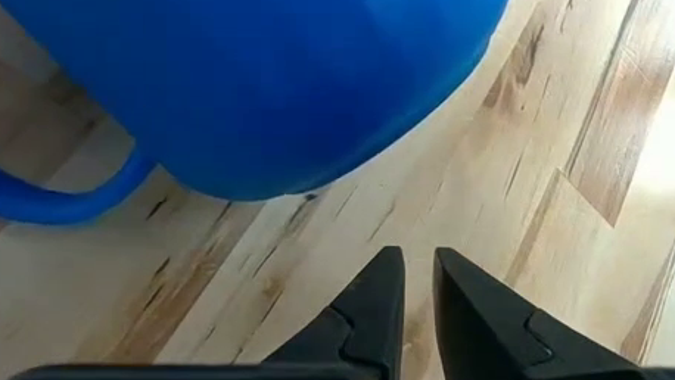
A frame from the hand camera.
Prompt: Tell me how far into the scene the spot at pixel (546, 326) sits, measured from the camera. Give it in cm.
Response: Estimated at 6.7 cm.

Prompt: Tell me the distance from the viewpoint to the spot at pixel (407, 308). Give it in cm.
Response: The camera is 15.7 cm from the spot at pixel (407, 308).

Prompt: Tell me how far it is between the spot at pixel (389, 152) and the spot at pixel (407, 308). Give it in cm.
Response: Close to 5.2 cm.

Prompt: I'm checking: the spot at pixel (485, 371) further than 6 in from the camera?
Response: no

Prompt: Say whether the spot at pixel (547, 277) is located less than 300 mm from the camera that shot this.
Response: yes

